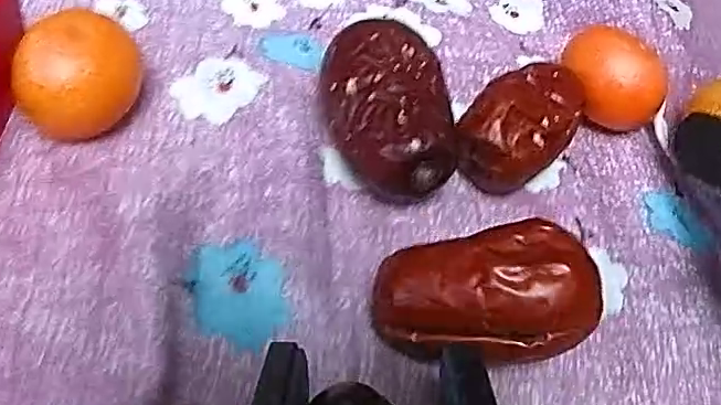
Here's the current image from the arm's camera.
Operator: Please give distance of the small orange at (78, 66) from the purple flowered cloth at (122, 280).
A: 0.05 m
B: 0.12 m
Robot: A
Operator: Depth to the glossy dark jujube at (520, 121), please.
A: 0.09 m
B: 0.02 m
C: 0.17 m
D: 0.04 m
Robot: C
